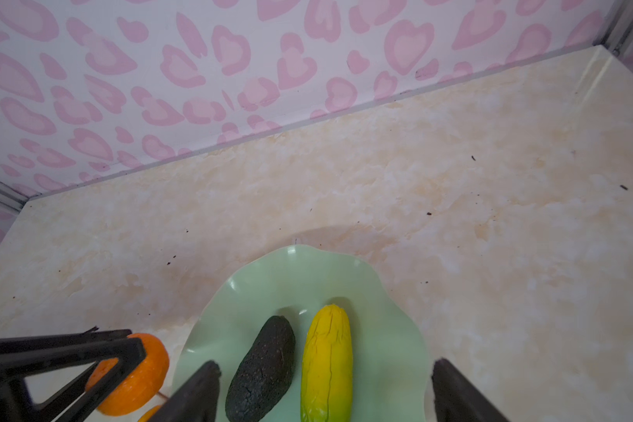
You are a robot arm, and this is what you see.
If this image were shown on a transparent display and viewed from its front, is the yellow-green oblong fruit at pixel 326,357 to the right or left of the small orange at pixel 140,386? right
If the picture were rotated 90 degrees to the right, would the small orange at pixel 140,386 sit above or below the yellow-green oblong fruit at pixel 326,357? above
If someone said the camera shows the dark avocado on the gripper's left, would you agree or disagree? agree
